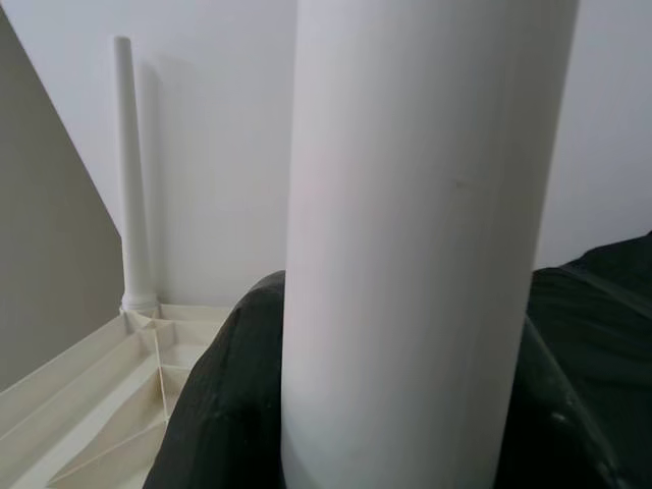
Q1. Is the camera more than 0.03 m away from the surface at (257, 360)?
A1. yes

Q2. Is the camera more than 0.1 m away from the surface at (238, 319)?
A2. no

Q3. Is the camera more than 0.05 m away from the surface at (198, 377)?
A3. yes

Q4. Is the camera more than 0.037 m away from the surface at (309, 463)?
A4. yes

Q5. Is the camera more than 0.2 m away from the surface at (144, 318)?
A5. yes

